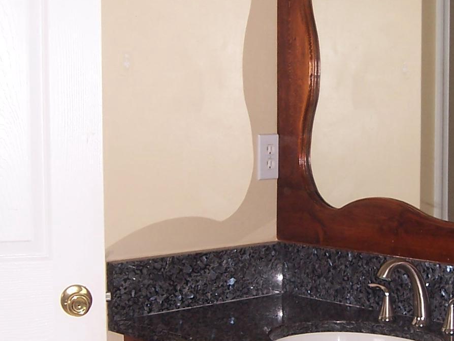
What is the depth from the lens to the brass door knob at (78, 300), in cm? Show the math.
Opposite edges: (76, 284), (76, 317)
True size across the line of sight ≈ 6.6 cm
Size in pixels = 317 - 284 = 33 px
Focal length ≈ 1080 px
Distance from the camera = focal length * true size / size in pixels = 1080 * 6.6 / 33 = 216.0 cm
